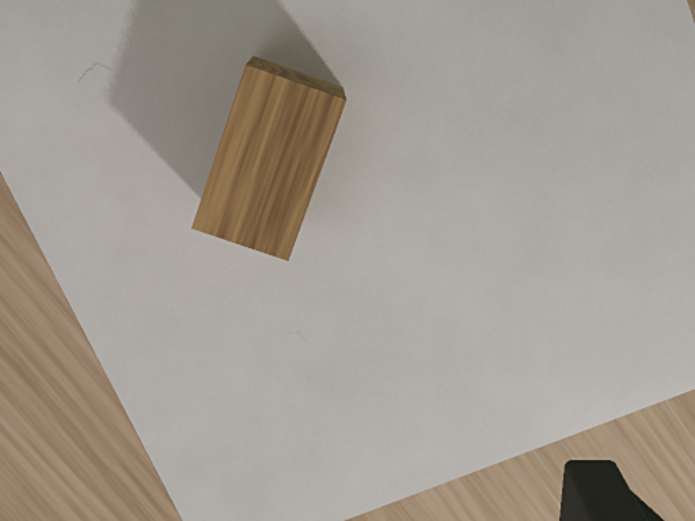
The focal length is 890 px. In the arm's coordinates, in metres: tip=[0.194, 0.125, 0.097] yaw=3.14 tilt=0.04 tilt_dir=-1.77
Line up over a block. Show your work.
Block: pixel (269, 158)
Where the gripper would land: (285, 185)
Gap right in the image: about -0.005 m
Gap up in the image: about 0.009 m
Image right, in the arm's axes = (cos(yaw), sin(yaw)) = (cos(3.14), sin(3.14)) = (-1.000, 0.002)
Image up, in the arm's axes = (-sin(yaw), cos(yaw)) = (-0.002, -1.000)
Move = gap right * image right + gap up * image up = -0.005 * (-1.000, 0.002) + 0.009 * (-0.002, -1.000) = (0.005, -0.009) m
New position = tip + move = (0.194, 0.125) + (0.005, -0.009) = (0.199, 0.116) m
Distance to move = sqrt(0.005^2 + (-0.009)^2) = 0.010 m
Already lined up (within 0.02 m)? 0.010 < 0.02, so yes
